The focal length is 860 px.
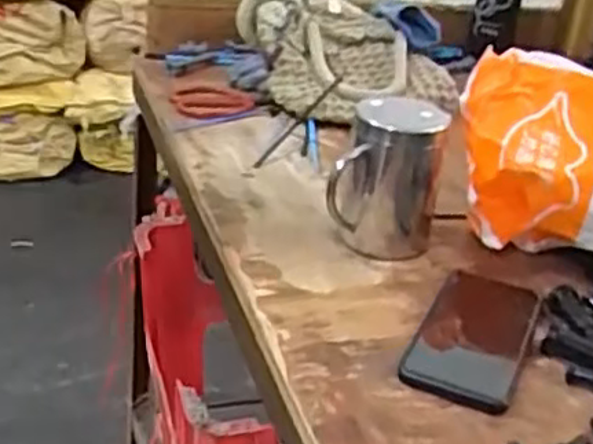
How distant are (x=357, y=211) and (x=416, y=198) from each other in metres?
0.05

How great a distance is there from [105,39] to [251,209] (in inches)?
64.27

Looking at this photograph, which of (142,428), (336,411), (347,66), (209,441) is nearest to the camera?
(336,411)

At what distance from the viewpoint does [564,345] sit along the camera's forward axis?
611 mm

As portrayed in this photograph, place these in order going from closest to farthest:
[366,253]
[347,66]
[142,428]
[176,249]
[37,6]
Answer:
[366,253] < [347,66] < [176,249] < [142,428] < [37,6]

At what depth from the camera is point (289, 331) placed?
0.62 metres

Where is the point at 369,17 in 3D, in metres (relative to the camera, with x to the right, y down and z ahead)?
(0.091, -0.256, 1.076)

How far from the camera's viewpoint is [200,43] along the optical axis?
1127 millimetres

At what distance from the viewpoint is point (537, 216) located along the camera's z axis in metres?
0.70

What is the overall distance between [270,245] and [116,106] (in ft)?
5.36

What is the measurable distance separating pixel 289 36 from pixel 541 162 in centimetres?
44.2

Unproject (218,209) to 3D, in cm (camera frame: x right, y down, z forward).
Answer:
(-7.1, -1.1, 77.5)

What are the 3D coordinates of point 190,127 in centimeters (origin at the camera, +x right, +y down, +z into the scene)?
(-11.6, -10.4, 93.6)

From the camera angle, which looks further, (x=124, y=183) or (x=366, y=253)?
(x=124, y=183)

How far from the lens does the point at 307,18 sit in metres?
1.03

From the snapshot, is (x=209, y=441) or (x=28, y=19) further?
(x=28, y=19)

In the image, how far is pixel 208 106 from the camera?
995mm

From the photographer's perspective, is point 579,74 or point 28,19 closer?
point 579,74

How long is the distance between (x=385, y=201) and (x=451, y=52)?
54.1cm

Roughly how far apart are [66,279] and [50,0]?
0.78 metres

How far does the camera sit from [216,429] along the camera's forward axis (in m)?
0.87

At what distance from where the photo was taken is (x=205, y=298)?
4.184 feet

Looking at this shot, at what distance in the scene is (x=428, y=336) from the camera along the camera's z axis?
0.79 m
